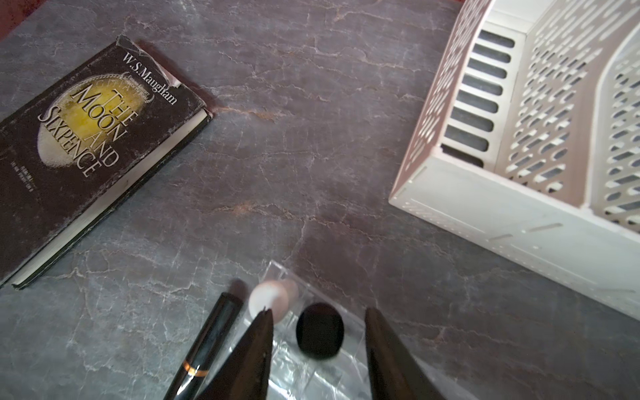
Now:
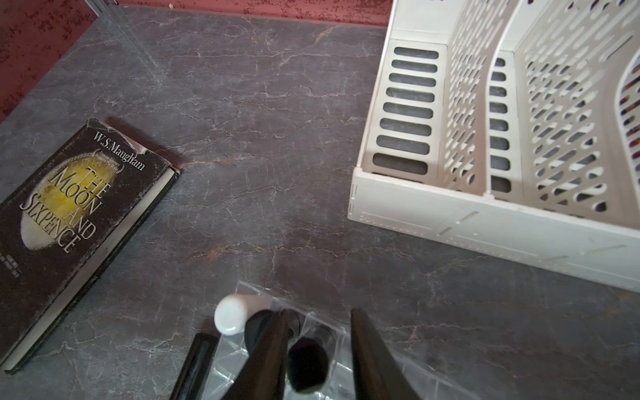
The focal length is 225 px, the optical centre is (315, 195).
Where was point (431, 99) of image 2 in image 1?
[498, 92]
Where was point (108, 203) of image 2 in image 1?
[134, 133]
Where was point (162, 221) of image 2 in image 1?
[188, 165]
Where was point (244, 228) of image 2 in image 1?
[275, 190]
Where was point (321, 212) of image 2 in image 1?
[360, 190]
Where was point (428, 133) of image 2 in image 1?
[489, 129]
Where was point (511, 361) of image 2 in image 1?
[538, 382]
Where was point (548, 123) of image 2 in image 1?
[636, 143]
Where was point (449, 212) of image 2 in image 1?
[523, 218]
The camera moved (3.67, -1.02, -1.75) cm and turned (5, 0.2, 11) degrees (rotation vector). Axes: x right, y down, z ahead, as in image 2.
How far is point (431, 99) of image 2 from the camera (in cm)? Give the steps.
Same point in image 1: (498, 92)
Lens distortion: small, but non-square pixels can throw off triangulation
Estimated depth ≈ 27.3 cm
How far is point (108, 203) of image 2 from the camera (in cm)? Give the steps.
Same point in image 1: (134, 133)
Lens distortion: small
Without the rotation = (134, 133) rotated by (-5, -0.2, -11) degrees = (129, 188)
Disparity in x = 129 - 108 = 21 px
Pixels from centre = 129 - 315 = -186 px
Depth = (focal length * move right - pixels from centre * move ahead) / disparity = (225 * 3.67 - (-186) * (-1.75)) / 21 = (825.75 - 325.5) / 21 = 500.25 / 21 = 23.8 cm
